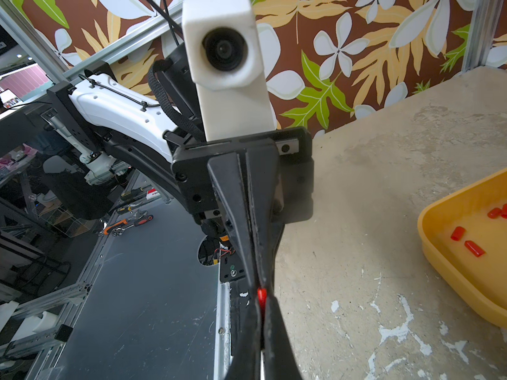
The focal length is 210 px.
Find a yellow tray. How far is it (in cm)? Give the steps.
Location: (433, 256)
Opposite edges: (491, 175), (491, 322)
Apparent size = 322 − 175 = 147 px
True size ≈ 19.3 cm
Distance = focal length × true size ÷ apparent size = 210 × 19.3 ÷ 147 = 27.6 cm
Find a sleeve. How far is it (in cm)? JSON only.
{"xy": [261, 294], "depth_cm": 9.1}
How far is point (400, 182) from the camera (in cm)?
44.5
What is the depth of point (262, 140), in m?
0.15
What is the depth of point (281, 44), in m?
0.55
